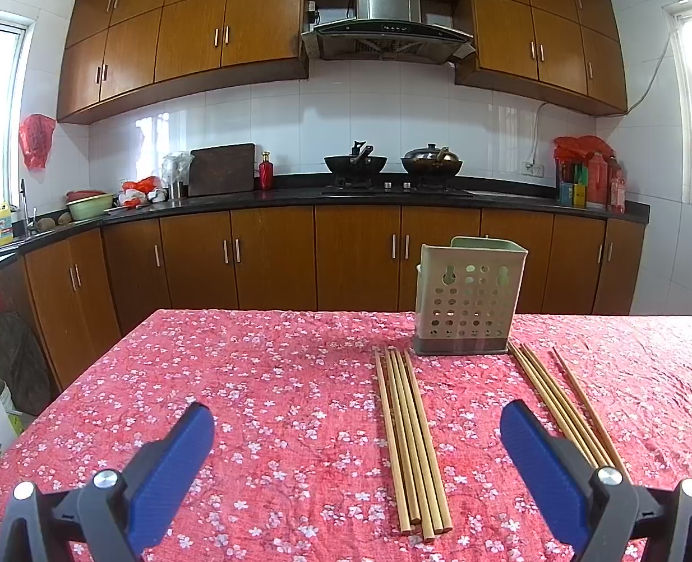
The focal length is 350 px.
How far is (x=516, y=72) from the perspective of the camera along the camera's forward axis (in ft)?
4.719

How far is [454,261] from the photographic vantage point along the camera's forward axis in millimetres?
381

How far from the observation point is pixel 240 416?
12.15 inches

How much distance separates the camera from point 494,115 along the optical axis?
184.3cm

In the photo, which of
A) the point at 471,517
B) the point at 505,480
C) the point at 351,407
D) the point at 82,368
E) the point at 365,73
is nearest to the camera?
the point at 471,517

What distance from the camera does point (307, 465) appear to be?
0.250m

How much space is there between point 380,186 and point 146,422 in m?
1.563

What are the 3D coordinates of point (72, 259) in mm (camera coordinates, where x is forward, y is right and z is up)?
(1219, -1262, 130)

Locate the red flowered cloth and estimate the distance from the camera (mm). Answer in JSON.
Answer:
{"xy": [259, 392], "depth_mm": 349}

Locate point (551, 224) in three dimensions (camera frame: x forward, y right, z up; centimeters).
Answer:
(147.8, 100.9, 30.1)

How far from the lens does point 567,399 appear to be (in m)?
0.305

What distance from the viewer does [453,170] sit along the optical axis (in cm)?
161.9

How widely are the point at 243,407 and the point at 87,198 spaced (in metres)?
2.036

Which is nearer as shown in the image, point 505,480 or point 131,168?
point 505,480

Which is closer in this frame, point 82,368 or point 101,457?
point 101,457

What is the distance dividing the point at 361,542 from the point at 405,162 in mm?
1714

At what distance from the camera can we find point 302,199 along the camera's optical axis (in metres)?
1.448

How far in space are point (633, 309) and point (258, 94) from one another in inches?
103.61
